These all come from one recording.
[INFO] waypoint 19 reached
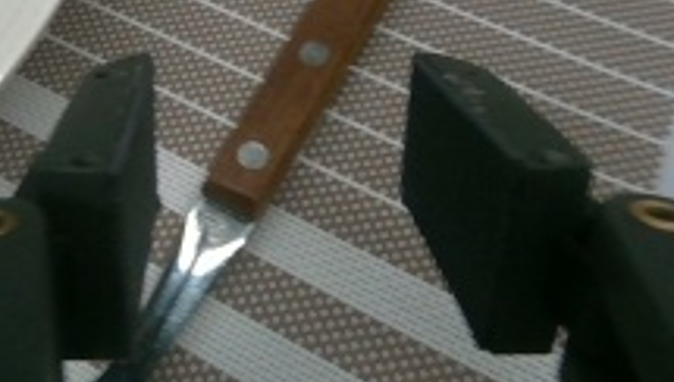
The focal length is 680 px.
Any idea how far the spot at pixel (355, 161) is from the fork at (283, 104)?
2.0 cm
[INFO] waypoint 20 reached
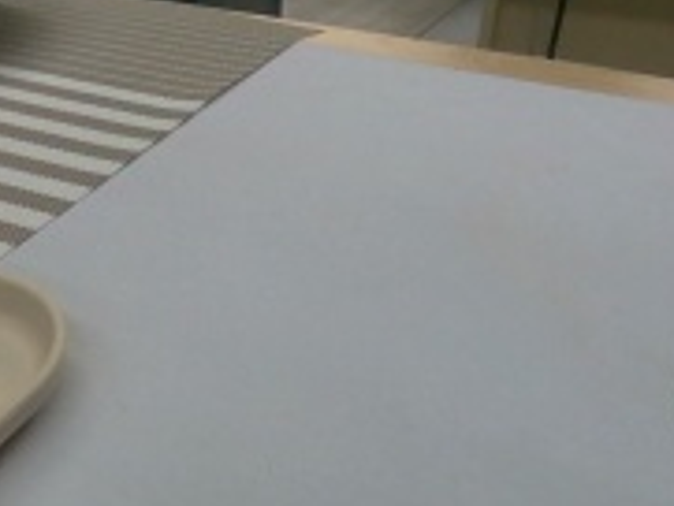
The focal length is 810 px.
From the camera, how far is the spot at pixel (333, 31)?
51.2 cm
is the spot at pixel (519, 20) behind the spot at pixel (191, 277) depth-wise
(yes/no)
yes
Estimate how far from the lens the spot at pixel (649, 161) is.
34.6 cm
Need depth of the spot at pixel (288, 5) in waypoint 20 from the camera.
309.8 cm
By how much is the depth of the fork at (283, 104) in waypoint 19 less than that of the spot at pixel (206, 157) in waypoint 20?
18.4 cm
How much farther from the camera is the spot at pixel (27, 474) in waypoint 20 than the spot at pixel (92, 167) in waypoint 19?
10.8 cm
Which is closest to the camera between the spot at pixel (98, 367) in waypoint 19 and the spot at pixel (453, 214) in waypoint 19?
the spot at pixel (453, 214) in waypoint 19
